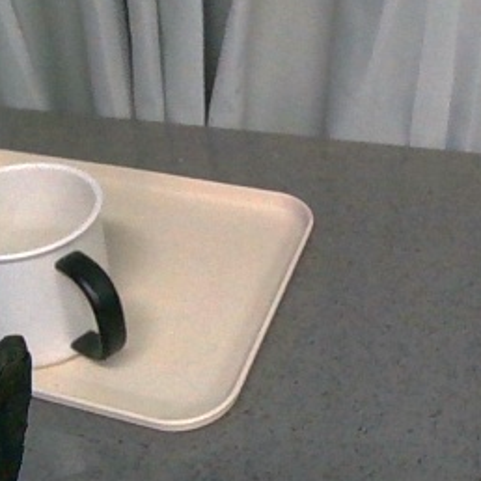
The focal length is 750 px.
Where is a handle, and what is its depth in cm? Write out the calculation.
Location: (97, 343)
Edge pixels: (81, 252), (103, 358)
Span in the image = √((103 − 81)² + (358 − 252)²) = 108 px
Real span ≈ 5.9 cm
Depth = focal length × real span / span in the image = 750 × 5.9 / 108 = 41.0 cm
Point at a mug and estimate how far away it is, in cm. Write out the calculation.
Location: (13, 232)
Edge pixels: (6, 166), (41, 366)
Span in the image = √((41 − 6)² + (366 − 166)²) = 203 px
Real span ≈ 12.1 cm
Depth = focal length × real span / span in the image = 750 × 12.1 / 203 = 44.7 cm
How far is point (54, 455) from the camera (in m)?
0.37
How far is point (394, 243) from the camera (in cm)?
52.5
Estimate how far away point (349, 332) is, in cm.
44.8
